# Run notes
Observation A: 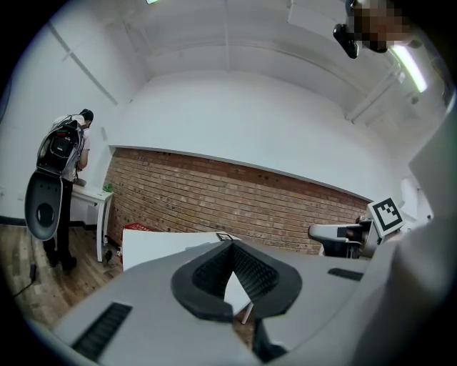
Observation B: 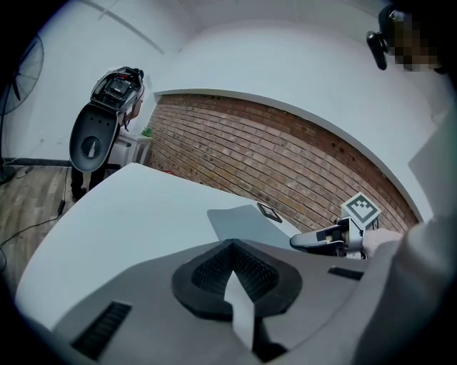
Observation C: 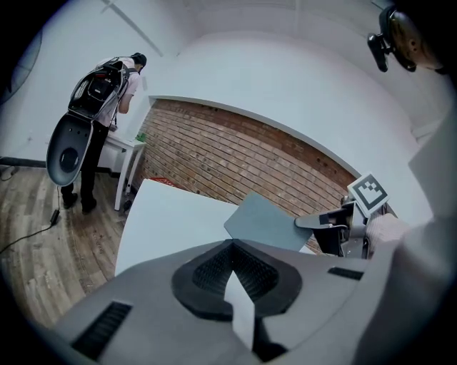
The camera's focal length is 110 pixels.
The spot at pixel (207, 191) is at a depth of 97cm.
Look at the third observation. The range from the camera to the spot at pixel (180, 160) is 107cm.
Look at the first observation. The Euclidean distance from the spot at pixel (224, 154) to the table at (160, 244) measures 86cm.
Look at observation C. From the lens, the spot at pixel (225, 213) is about 48cm away.
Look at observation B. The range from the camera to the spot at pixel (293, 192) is 68cm.
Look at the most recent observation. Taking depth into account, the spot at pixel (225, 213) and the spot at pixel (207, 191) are 53cm apart.
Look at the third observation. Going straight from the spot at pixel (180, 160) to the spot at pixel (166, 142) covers 34cm.
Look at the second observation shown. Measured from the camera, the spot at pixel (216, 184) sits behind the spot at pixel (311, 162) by 26cm.
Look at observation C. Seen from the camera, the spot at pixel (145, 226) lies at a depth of 18cm.
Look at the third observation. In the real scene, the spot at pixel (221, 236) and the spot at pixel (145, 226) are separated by 20cm, point to point.
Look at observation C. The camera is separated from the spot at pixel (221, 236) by 30cm.
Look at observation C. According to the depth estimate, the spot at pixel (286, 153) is 82cm from the camera.
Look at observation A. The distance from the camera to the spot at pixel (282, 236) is 96cm.
